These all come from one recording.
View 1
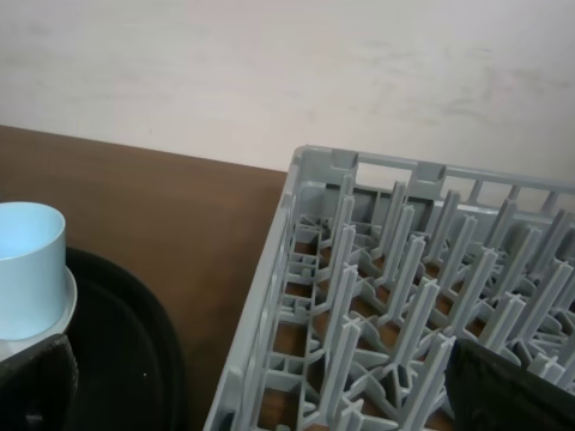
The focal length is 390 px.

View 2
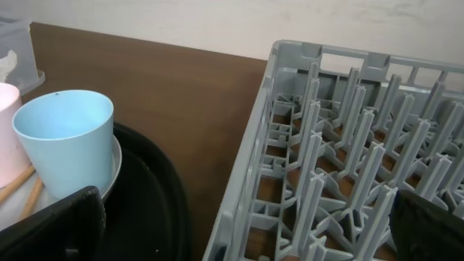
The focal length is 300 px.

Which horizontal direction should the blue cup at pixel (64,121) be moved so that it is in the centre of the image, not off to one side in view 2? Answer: right
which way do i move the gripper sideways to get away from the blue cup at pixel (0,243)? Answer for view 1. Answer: right
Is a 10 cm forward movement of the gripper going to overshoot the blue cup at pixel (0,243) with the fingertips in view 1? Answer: Nope.
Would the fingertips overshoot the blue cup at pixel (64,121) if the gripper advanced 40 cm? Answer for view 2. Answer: Yep.
